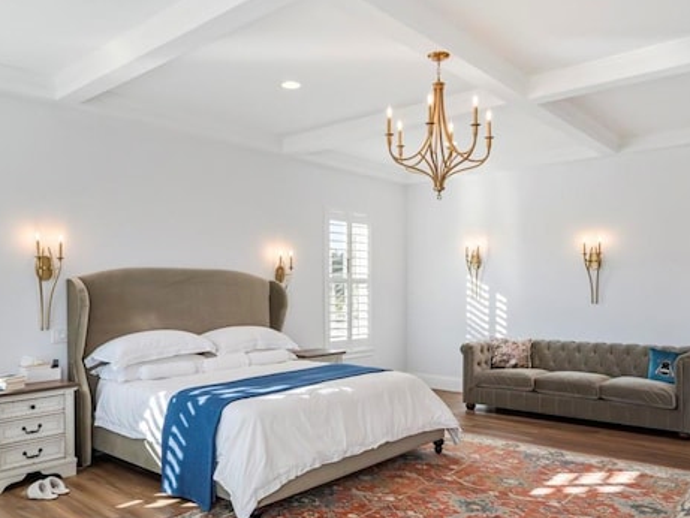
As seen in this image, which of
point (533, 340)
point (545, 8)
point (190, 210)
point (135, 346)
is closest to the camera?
point (545, 8)

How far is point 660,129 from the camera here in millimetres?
6220

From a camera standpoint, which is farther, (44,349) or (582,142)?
(582,142)

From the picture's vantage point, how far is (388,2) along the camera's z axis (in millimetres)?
3270

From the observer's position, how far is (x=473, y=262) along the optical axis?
7.79 m

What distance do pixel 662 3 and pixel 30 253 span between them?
15.1ft

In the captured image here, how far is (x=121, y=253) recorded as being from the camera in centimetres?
523

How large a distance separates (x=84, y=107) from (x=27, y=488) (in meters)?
2.98

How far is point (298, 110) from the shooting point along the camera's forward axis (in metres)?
5.57

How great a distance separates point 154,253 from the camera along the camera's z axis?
5468mm

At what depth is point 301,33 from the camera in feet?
12.7

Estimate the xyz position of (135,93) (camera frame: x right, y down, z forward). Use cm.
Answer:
(-174, -136, 507)

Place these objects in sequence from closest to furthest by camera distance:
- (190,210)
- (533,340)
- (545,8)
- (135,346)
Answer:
(545,8), (135,346), (190,210), (533,340)

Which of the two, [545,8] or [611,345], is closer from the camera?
[545,8]

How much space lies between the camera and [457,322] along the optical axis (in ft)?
26.1

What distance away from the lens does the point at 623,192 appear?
6.72 m

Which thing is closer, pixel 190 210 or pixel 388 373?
pixel 388 373

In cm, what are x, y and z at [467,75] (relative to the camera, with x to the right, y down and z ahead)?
(85, -127, 426)

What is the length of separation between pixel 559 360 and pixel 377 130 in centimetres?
334

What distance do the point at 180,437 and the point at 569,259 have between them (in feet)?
16.6

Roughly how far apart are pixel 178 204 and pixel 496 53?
3126 mm

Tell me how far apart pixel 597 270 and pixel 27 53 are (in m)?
5.91

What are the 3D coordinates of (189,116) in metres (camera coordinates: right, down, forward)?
(-1.45, -1.32, 5.67)
